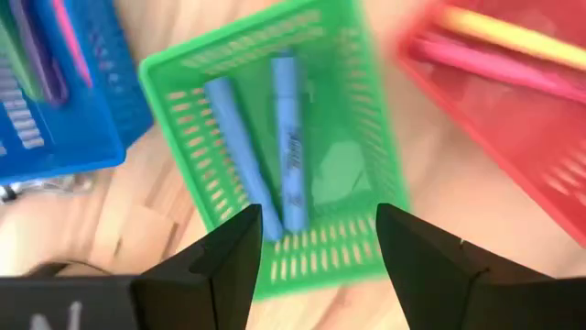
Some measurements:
<question>which one's closer to the fingertips, the pink marker at (x=438, y=49) or the green basket at (x=328, y=256)?</question>
<answer>The green basket.</answer>
<question>Measured against the red basket at (x=526, y=124), does the blue marker at (x=218, y=88) sit left or right in the frame?</question>
<answer>Left.</answer>
<question>What horizontal direction, left or right, takes the yellow marker at (x=464, y=22) to the green basket at (x=328, y=256) in this picture?</question>
<answer>Left.</answer>
<question>Which way in the image, up or down, should the robot move the red basket at (x=526, y=124) to put it at the yellow marker at (x=464, y=22)?</question>
<answer>Up.</answer>
<question>The green basket at (x=328, y=256) won't move. To reach it, does the blue marker at (x=218, y=88) go up or down in the image?</question>
<answer>Down.</answer>
